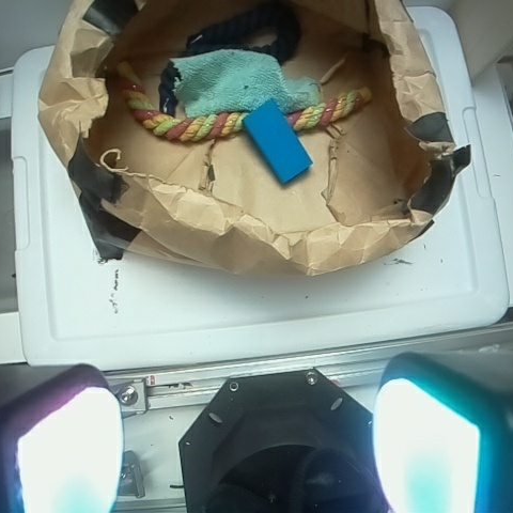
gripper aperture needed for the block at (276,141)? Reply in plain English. 32 millimetres or so.
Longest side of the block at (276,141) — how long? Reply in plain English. I make the block at (276,141) about 64 millimetres.
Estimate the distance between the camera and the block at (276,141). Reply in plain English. Estimated at 286 millimetres.
